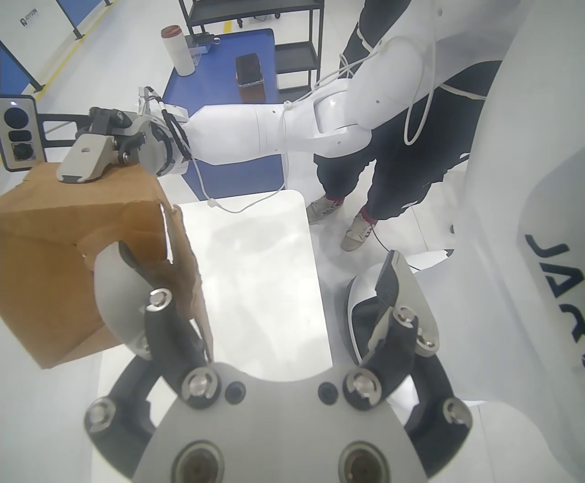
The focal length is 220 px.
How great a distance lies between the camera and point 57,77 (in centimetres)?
254.4

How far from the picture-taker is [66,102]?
2245mm

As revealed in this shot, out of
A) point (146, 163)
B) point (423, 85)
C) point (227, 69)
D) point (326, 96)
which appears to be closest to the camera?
point (146, 163)

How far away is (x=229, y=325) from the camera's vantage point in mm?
565

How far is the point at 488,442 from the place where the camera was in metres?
0.90

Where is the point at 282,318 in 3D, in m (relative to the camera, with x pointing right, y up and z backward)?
(-0.004, -0.199, -0.564)

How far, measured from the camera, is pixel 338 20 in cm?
257.3

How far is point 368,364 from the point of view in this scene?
6.9 cm

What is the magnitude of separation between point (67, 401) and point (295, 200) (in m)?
1.67

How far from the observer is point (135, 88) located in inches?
86.91

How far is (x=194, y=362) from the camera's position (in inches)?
2.73

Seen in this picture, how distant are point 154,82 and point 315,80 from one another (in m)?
1.72

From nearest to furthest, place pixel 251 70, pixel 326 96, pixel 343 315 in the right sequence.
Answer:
1. pixel 326 96
2. pixel 251 70
3. pixel 343 315

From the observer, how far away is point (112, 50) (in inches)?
104.99

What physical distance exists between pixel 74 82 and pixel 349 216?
3656 millimetres

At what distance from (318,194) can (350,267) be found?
0.56 m

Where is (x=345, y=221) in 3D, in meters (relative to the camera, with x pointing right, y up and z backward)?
(0.396, 0.132, -1.420)

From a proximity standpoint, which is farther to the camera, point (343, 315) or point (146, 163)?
point (343, 315)

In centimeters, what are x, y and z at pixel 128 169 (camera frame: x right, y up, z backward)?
(-12.2, 5.6, -16.6)

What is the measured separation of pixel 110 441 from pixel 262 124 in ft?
1.16

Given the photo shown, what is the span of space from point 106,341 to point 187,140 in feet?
0.89

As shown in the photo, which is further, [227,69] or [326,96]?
[227,69]

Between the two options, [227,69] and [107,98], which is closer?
[227,69]
